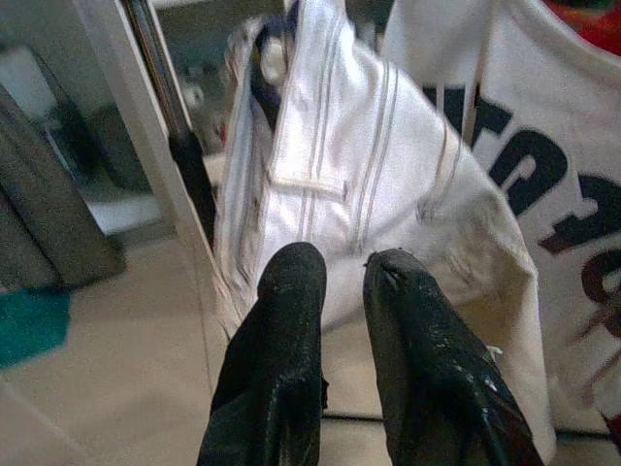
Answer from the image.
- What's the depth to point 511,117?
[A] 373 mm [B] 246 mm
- A
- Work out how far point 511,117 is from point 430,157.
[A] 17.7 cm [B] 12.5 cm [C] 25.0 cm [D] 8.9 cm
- A
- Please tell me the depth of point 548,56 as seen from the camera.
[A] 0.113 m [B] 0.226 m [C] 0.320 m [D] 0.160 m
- C
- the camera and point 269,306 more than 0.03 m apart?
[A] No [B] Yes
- B
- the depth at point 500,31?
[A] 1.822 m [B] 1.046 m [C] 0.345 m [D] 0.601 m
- C
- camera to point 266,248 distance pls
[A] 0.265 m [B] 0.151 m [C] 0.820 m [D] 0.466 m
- A
